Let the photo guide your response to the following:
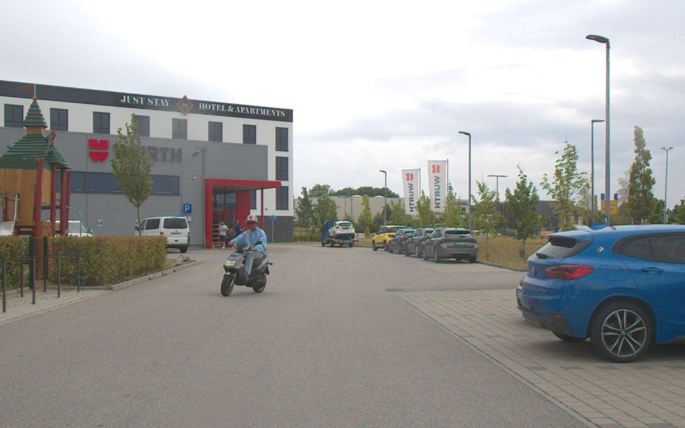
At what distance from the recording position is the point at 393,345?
31.9 ft

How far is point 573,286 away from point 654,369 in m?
1.22

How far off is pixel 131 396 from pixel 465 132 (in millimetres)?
32676

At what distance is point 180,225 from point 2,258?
27.3 metres

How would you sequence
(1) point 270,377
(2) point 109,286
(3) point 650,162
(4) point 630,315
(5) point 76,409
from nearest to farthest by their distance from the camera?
(5) point 76,409 < (1) point 270,377 < (4) point 630,315 < (2) point 109,286 < (3) point 650,162

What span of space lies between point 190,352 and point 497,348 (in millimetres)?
3870

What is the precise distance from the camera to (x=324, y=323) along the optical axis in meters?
11.8

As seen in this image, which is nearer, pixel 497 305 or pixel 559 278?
pixel 559 278

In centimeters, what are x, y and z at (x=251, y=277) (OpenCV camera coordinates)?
(-201, 135, 1689)

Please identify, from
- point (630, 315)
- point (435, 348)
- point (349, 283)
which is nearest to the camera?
point (630, 315)

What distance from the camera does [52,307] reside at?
1335 centimetres

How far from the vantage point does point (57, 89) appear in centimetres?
7336

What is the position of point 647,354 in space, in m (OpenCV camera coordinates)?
(3.36, 1.48, 8.52)

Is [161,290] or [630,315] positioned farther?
[161,290]

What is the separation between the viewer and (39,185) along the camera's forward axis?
21.9m

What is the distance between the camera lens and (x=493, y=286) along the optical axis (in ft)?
61.6

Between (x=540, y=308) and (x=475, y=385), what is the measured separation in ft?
7.92

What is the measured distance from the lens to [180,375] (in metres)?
7.62

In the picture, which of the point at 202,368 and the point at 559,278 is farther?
the point at 559,278

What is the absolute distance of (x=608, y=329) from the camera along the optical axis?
29.0 feet

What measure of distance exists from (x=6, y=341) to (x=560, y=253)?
6.83 m

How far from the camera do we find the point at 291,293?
1717 centimetres

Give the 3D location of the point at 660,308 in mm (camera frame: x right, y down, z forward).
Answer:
(3658, 1034, 8899)
